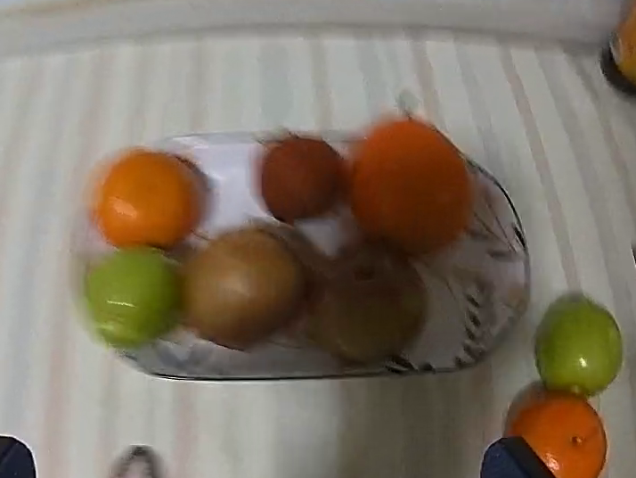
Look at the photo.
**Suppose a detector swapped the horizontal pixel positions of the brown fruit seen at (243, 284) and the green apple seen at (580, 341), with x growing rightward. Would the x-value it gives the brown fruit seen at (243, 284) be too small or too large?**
too large

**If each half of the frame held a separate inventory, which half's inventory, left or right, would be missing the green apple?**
left

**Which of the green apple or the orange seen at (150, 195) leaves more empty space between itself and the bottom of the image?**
the orange

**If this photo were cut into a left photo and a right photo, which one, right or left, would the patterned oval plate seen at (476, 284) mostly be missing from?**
left

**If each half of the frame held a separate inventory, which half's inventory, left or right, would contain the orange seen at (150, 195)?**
left

